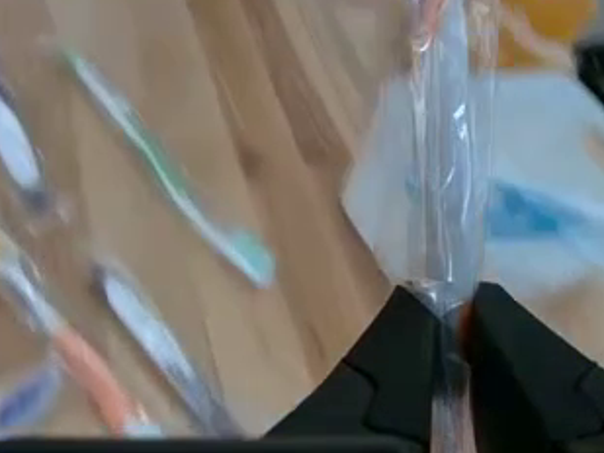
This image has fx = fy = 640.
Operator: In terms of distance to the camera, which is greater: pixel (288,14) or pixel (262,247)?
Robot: pixel (288,14)
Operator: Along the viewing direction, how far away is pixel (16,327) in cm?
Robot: 28.1
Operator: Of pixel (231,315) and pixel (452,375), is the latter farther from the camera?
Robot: no
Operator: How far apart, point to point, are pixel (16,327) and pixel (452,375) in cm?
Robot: 23.1
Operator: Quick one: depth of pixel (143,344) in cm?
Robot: 29.0
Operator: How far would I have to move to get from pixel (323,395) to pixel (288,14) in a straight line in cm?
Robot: 47.7
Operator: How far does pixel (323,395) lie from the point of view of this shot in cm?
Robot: 6.8
